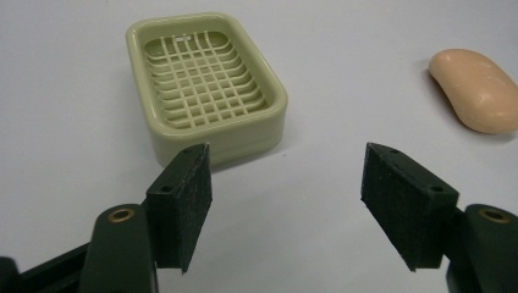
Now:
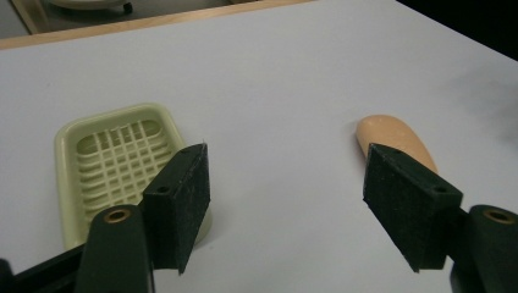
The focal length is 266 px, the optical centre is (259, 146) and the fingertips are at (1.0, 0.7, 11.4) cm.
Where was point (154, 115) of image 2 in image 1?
[223, 27]
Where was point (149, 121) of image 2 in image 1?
[216, 33]
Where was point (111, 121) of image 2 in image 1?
[179, 27]
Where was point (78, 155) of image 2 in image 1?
[149, 58]
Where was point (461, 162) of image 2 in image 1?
out of view
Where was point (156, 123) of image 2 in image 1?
[224, 37]
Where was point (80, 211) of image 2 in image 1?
[163, 118]
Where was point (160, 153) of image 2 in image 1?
[233, 70]
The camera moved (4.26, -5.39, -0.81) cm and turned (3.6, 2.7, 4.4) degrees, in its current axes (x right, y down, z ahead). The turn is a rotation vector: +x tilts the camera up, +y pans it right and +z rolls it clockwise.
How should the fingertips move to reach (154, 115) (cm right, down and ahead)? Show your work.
Match in image 1: (223, 27)
Lens distortion: small
With the camera's turn undone = (223, 27) rotated by (-3.6, -2.7, -4.4) degrees = (203, 49)
Disparity in y = 49 − 115 = -66 px
Pixels from centre = 49 − 146 = -97 px
Depth = (focal length × move down − pixels from centre × move ahead) ÷ disparity = (266 × (-5.39) − (-97) × (-0.81)) ÷ (-66) = (-1433.74 − 78.57) ÷ (-66) = -1512.31 ÷ (-66) = 22.9 cm
Right of the camera = (x − centre x) × depth ÷ focal length = (154 − 259) × 22.9 ÷ 266 = -9.0 cm
Down from the camera = (y − centre y) × depth ÷ focal length = (115 − 146) × 22.9 ÷ 266 = -2.7 cm
Offset = (right, down, depth) − fingertips = (-9.0, -2.7, 22.9) − (1.0, 0.7, 11.4) = (-10.0, -3.4, 11.5) cm
Is that point where the fingertips would close? no
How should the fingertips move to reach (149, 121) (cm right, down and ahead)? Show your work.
Match in image 1: (216, 33)
Lens distortion: small
With the camera's turn undone = (216, 33) rotated by (-3.6, -2.7, -4.4) degrees = (196, 55)
Disparity in y = 55 − 121 = -66 px
Pixels from centre = 55 − 146 = -91 px
Depth = (focal length × move down − pixels from centre × move ahead) ÷ disparity = (266 × (-5.39) − (-91) × (-0.81)) ÷ (-66) = (-1433.74 − 73.71) ÷ (-66) = -1507.45 ÷ (-66) = 22.8 cm
Right of the camera = (x − centre x) × depth ÷ focal length = (149 − 259) × 22.8 ÷ 266 = -9.4 cm
Down from the camera = (y − centre y) × depth ÷ focal length = (121 − 146) × 22.8 ÷ 266 = -2.1 cm
Offset = (right, down, depth) − fingertips = (-9.4, -2.1, 22.8) − (1.0, 0.7, 11.4) = (-10.4, -2.8, 11.4) cm
Is that point where the fingertips would close? no
